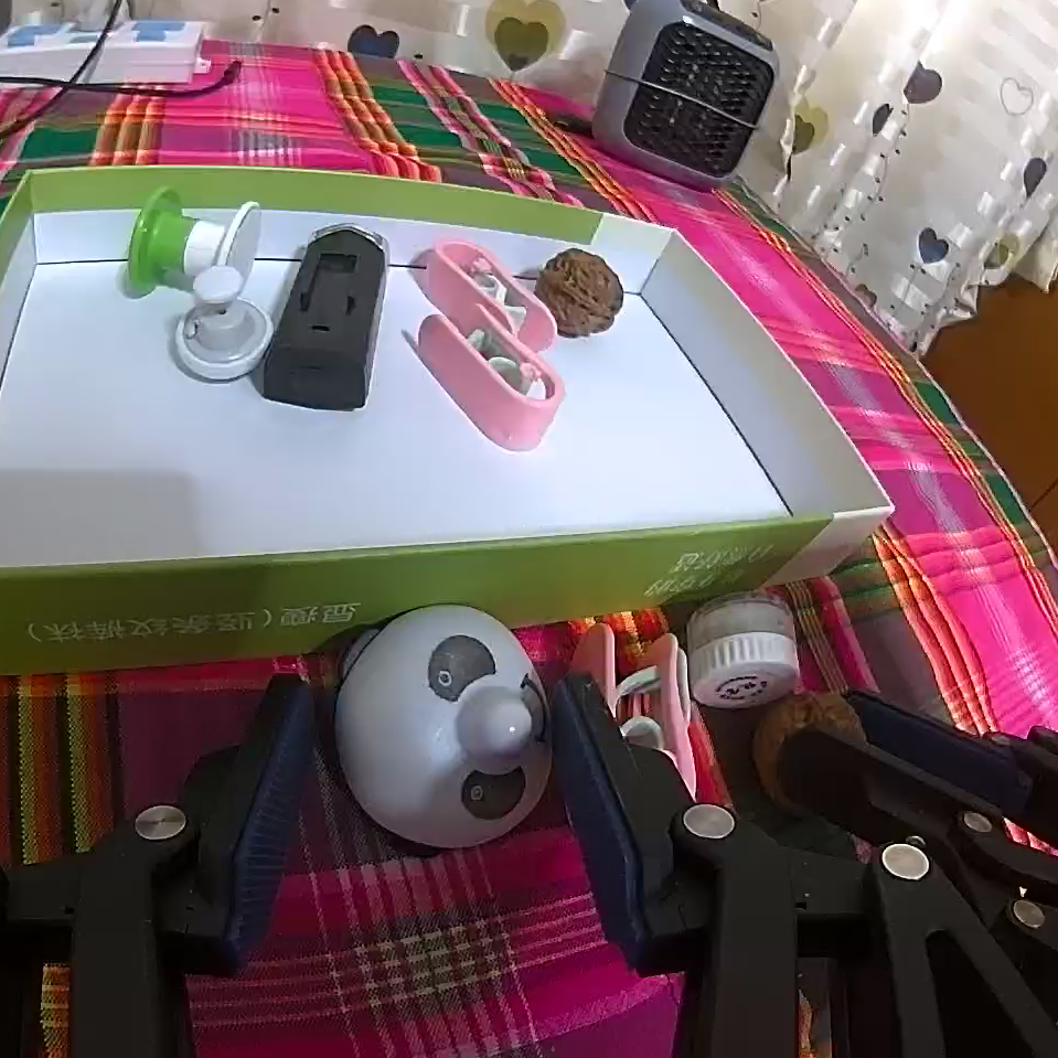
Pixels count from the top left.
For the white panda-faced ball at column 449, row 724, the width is 1.4 in.
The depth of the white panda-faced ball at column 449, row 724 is 4.3 in.
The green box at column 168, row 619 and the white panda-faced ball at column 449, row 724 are 2.0 in apart.
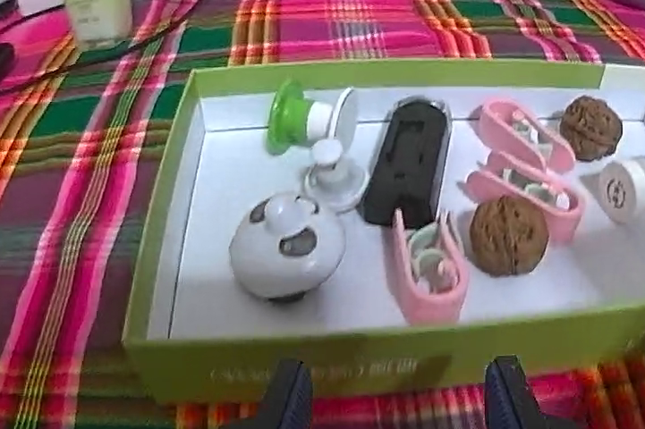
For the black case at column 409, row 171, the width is 1.1 in.
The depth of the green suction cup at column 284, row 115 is 8.8 in.
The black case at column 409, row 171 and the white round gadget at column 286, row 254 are 2.3 in apart.
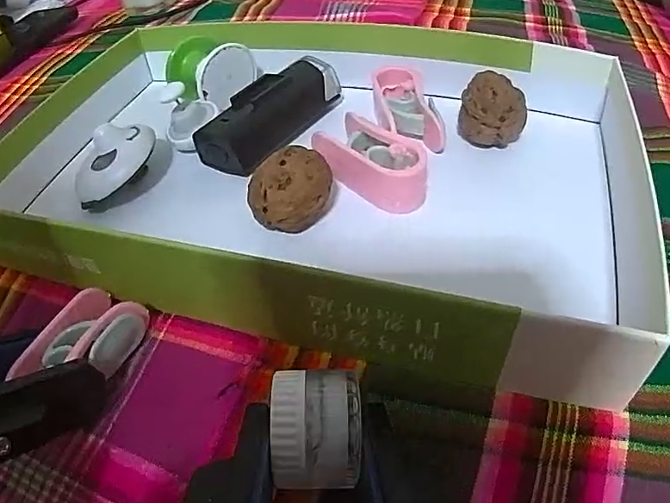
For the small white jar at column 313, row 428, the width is 0.7 in.
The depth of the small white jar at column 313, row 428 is 4.1 in.
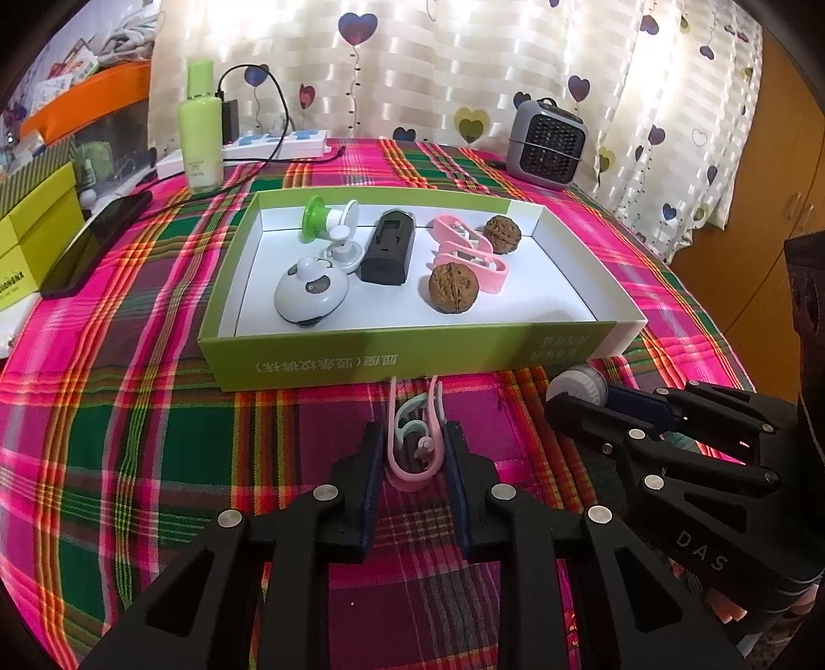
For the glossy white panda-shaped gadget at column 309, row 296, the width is 1.6 in.
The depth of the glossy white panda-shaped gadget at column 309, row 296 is 5.8 in.
